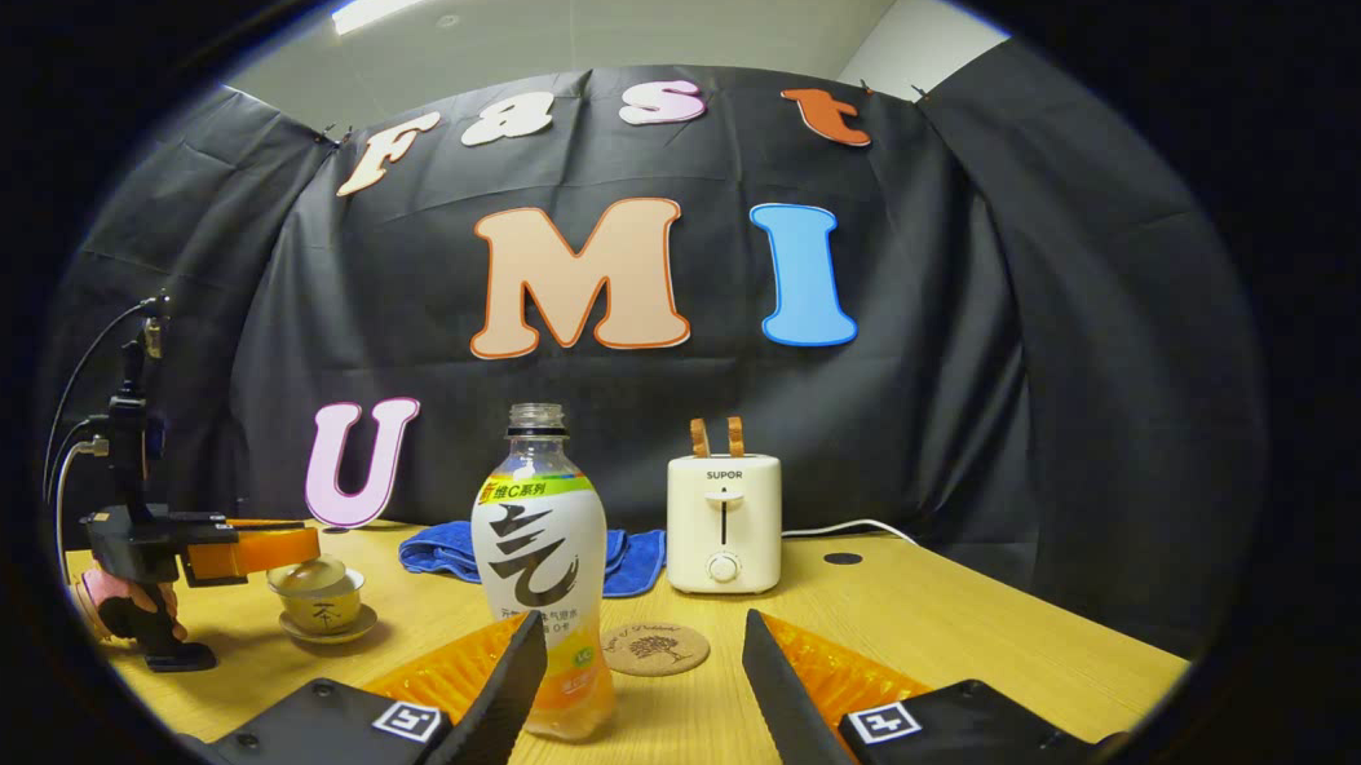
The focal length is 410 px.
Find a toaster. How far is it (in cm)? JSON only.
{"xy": [721, 523], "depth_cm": 45.4}
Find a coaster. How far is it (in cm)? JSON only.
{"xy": [655, 646], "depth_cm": 32.4}
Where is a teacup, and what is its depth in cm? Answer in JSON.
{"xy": [318, 598], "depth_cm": 24.1}
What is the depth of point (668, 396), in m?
0.770
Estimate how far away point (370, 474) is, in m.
0.742
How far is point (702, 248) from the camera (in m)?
0.761
